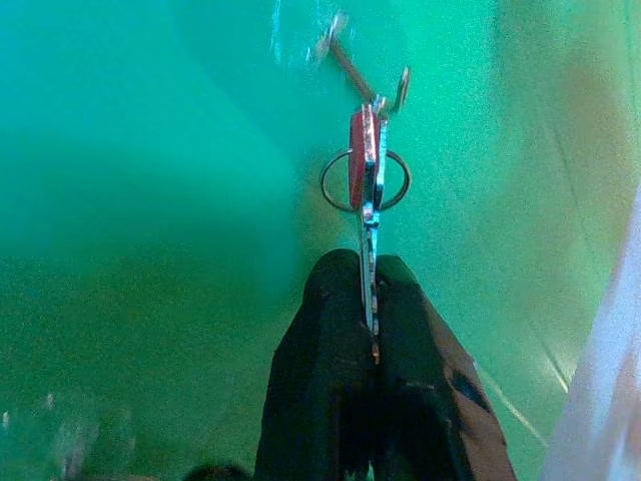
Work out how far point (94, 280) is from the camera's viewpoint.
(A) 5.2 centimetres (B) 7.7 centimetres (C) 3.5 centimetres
(B) 7.7 centimetres
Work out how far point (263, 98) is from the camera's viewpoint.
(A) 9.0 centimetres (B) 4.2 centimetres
(A) 9.0 centimetres
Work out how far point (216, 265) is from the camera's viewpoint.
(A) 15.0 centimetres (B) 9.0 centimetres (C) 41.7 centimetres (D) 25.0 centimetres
(B) 9.0 centimetres
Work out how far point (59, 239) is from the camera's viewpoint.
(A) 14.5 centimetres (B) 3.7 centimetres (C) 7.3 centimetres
(C) 7.3 centimetres
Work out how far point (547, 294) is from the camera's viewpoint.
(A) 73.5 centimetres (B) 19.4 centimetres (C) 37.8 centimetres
(B) 19.4 centimetres
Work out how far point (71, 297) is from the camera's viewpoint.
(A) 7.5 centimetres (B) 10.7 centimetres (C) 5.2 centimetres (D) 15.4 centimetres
(A) 7.5 centimetres
